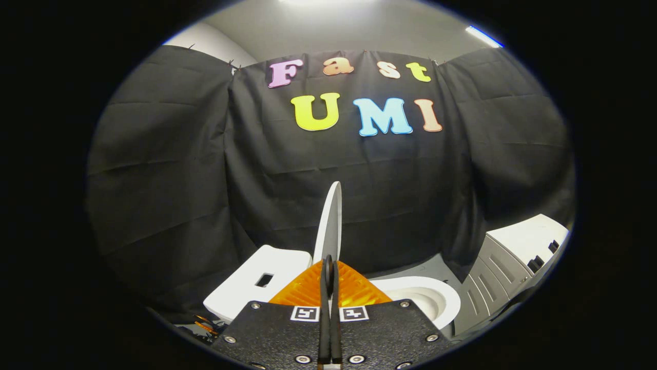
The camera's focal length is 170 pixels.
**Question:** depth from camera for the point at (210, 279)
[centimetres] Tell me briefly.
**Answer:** Relative to the camera, the point at (210, 279) sits at a depth of 69.7 cm.

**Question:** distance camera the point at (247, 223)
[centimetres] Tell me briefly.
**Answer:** The range from the camera to the point at (247, 223) is 105.4 cm.

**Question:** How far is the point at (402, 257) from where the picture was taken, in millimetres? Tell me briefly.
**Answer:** The distance from the camera to the point at (402, 257) is 1093 mm.

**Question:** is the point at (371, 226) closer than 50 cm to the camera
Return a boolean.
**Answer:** false

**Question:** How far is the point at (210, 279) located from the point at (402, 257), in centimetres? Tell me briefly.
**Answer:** The point at (210, 279) and the point at (402, 257) sit about 135.4 cm from each other.

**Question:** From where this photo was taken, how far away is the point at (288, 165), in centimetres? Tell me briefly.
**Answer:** In this image, the depth of the point at (288, 165) is roughly 99.9 cm.

